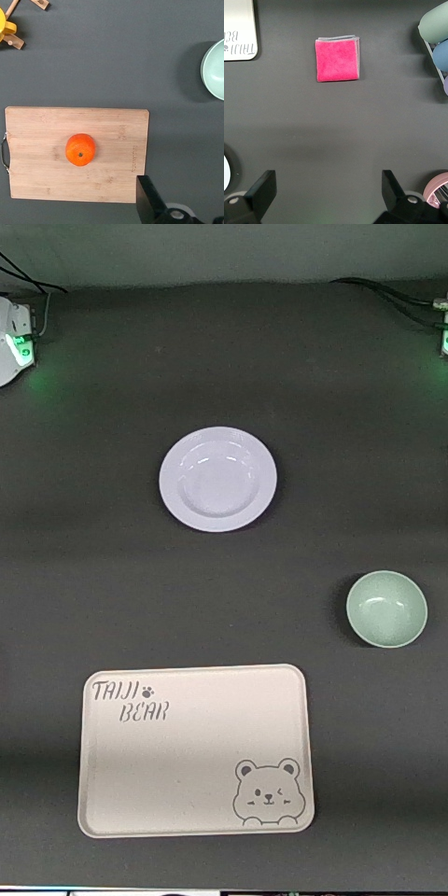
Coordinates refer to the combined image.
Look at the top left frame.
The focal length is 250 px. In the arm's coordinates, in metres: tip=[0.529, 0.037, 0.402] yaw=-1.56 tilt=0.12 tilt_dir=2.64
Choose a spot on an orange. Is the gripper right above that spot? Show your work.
Orange: pixel (80, 149)
Where the gripper would land: (87, 92)
Error right in the picture ~ -0.013 m
Error up in the picture ~ -0.113 m
Picture right, in the arm's axes = (cos(yaw), sin(yaw)) = (cos(-1.56), sin(-1.56)) = (0.011, -1.000)
Picture up, in the arm's axes = (-sin(yaw), cos(yaw)) = (1.000, 0.011)
Move = error right * picture right + error up * picture up = -0.013 * (0.011, -1.000) + (-0.113) * (1.000, 0.011) = (-0.113, 0.012) m
Target = tip + move = (0.529, 0.037) + (-0.113, 0.012) = (0.416, 0.049) m
Length of the move = sqrt((-0.113)**2 + 0.012**2) = 0.114 m
Lined up (within 0.02 m)? 0.114 >= 0.02, so no
